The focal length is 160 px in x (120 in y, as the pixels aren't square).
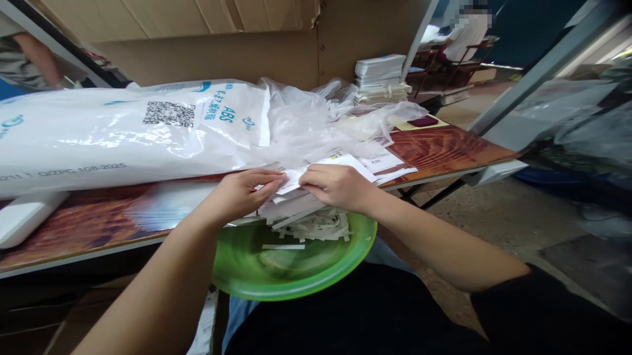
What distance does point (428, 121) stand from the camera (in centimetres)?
50.5

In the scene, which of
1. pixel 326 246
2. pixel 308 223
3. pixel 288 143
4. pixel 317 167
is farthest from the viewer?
pixel 308 223

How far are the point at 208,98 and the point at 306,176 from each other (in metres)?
0.35

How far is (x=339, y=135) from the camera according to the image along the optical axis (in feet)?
1.19

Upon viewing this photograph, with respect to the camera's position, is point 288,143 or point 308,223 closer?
point 288,143

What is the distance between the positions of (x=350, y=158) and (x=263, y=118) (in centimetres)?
25.5

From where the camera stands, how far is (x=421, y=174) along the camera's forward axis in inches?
13.41

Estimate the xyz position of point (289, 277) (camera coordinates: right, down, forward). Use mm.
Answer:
(-60, 269, 309)

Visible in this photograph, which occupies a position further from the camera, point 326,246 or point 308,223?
point 308,223

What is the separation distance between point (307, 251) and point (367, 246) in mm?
178

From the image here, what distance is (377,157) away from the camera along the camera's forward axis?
15.19 inches

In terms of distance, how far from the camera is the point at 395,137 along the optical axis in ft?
1.50

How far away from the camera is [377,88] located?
0.55 m

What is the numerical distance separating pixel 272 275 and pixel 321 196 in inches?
10.65

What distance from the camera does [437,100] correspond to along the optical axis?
29.67 inches

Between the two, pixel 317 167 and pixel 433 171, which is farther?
pixel 433 171

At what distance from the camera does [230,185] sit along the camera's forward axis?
200mm

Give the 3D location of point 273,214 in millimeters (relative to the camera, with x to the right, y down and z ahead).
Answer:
(-84, 92, 282)

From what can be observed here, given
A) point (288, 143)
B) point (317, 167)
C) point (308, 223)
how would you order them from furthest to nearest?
point (308, 223) → point (288, 143) → point (317, 167)

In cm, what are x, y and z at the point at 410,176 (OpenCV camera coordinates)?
(19.9, 0.0, 33.8)

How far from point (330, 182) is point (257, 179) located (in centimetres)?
11.4

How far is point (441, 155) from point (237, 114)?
1.646 feet

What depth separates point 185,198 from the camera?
0.32 m
